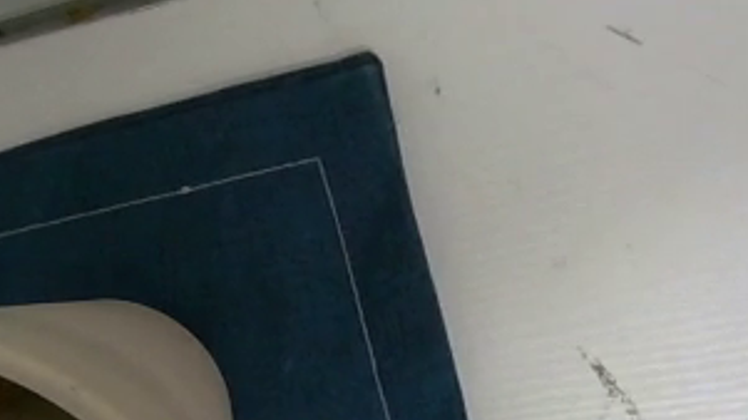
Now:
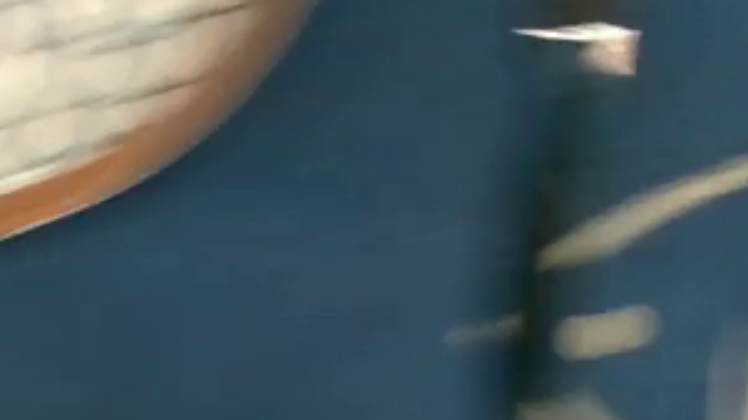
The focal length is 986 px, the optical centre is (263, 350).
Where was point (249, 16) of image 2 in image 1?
out of view
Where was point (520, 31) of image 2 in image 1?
out of view
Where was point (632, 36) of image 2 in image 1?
out of view
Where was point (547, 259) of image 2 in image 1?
out of view
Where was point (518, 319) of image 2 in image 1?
out of view
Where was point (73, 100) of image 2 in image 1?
out of view
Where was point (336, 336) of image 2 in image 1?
out of view
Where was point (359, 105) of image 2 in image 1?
out of view
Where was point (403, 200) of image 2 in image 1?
out of view
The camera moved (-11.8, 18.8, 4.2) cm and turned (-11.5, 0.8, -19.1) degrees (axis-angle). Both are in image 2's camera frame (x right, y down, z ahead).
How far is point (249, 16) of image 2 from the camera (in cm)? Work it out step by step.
Match in image 1: out of view, so can't triangulate
Depth ≈ 23.3 cm
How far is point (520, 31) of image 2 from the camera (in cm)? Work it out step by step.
Match in image 1: out of view, so can't triangulate
Depth ≈ 23.9 cm
